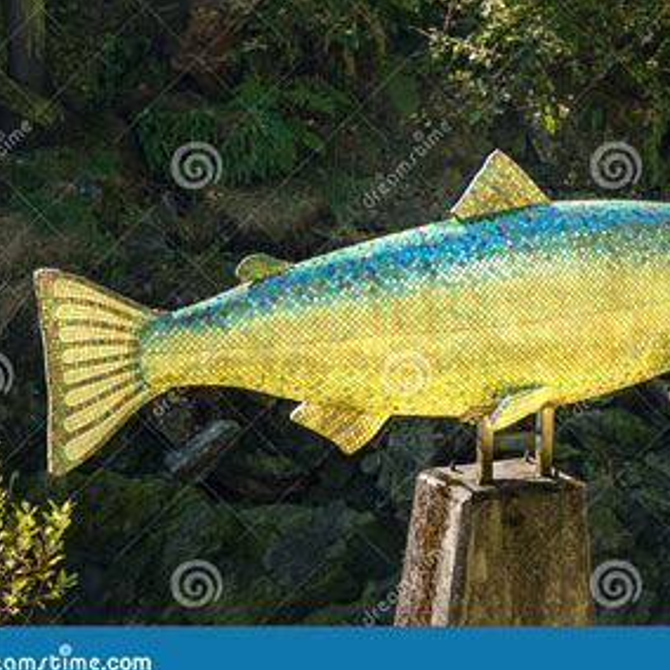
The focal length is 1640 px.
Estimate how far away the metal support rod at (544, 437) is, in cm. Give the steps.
Opposite edges: (545, 406), (543, 476)
Actual size ≈ 28.6 cm
Apparent size = √((545 − 543)² + (476 − 406)²) = 70 px
Distance from the camera = focal length × actual size ÷ apparent size = 1640 × 28.6 ÷ 70 = 670.1 cm
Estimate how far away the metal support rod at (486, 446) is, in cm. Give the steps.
Opposite edges: (485, 415), (485, 485)
Actual size ≈ 28.1 cm
Apparent size = 485 − 415 = 70 px
Distance from the camera = focal length × actual size ÷ apparent size = 1640 × 28.1 ÷ 70 = 658.3 cm
